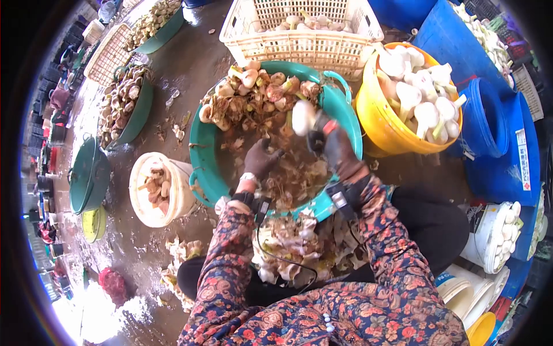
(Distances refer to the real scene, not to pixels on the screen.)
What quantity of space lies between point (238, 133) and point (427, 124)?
0.579 meters

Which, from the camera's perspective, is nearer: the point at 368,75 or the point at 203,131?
the point at 368,75

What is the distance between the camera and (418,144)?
313mm

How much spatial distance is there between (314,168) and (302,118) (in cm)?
28.4

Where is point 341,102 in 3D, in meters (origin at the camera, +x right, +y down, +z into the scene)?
(0.156, -0.227, 0.510)

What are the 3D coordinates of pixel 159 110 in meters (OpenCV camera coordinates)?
(-0.704, -0.346, 0.706)

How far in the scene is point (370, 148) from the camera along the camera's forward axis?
2.038 ft

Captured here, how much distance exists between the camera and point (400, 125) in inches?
12.22

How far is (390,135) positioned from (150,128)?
1081mm

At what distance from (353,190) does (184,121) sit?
0.787 m

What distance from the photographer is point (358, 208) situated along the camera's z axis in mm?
295

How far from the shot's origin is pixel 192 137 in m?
0.517

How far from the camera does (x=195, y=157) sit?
51.3 cm

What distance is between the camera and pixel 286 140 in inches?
23.27

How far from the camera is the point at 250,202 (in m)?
0.391

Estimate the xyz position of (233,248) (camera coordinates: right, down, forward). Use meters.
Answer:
(-0.116, 0.148, 0.324)

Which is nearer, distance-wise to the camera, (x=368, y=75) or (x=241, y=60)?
(x=368, y=75)

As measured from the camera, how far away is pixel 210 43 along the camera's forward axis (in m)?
0.695

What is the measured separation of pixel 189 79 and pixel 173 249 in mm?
846

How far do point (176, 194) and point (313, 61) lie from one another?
25.91 inches
